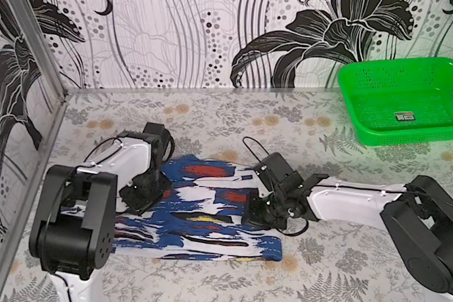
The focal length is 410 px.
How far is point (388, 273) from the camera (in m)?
0.885
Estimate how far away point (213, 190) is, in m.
0.979
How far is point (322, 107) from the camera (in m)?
1.202
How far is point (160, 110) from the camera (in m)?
1.193
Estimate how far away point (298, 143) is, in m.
1.118
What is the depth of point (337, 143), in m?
1.115
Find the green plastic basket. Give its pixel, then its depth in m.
(385, 105), 1.185 m
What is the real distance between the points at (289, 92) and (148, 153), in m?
0.625
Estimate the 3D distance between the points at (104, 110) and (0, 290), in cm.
52.4
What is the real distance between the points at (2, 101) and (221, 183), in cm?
55.9
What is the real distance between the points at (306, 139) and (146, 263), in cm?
52.0
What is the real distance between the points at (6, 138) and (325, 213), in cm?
78.7
